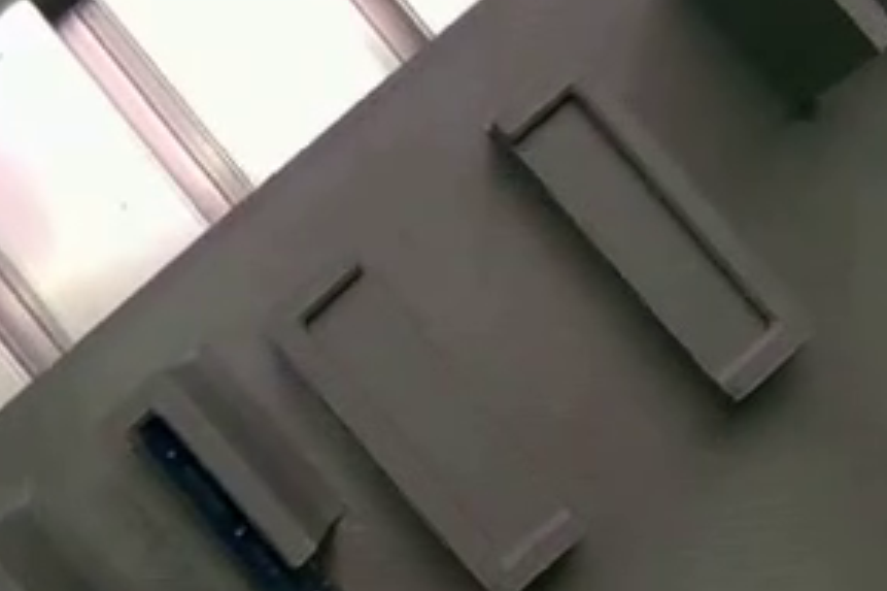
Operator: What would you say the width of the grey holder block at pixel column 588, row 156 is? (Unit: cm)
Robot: about 1.8 centimeters
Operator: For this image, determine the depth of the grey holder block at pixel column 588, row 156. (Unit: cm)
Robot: about 19.1 centimeters
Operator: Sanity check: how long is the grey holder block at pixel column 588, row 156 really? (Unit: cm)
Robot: about 5.5 centimeters
